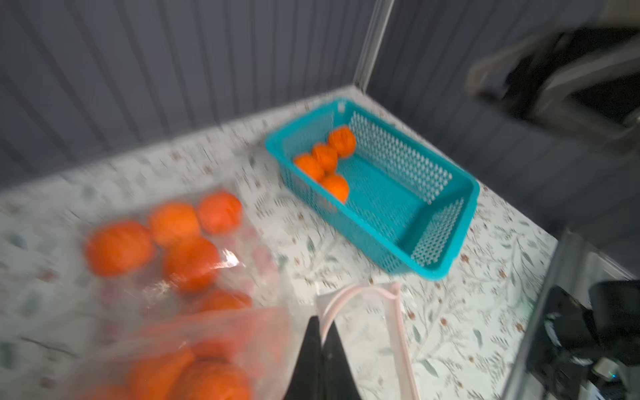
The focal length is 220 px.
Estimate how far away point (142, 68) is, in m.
0.413
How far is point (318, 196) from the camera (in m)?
0.388
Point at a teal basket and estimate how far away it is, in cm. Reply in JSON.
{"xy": [405, 215], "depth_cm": 49.4}
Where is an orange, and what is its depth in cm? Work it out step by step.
Pixel: (118, 249)
Opposite edges: (110, 224), (128, 272)
Apparent size = sqrt((128 - 110)^2 + (272 - 224)^2) = 51 px
Real size: about 6.6 cm
Distance = focal length * real size / apparent size = 220 * 6.6 / 51 = 28.5 cm
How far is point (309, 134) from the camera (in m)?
0.487
